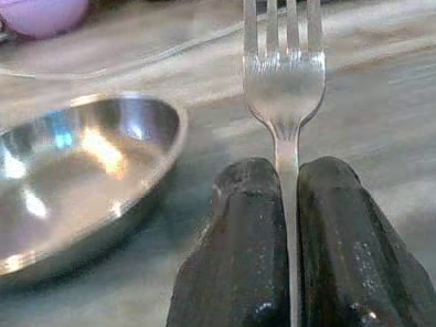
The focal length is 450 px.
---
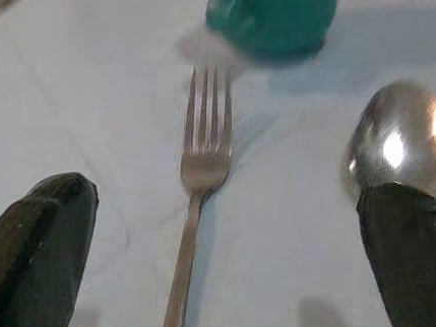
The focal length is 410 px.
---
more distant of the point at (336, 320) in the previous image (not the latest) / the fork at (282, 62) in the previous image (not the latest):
The fork at (282, 62) in the previous image (not the latest).
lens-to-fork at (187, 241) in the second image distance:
160 mm.
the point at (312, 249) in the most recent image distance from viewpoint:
154 mm.
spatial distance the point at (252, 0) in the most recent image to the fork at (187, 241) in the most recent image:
127 mm.
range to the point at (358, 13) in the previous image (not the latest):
386 mm.
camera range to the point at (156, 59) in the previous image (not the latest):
423 mm.
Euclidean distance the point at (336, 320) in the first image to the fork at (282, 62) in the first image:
79 mm.
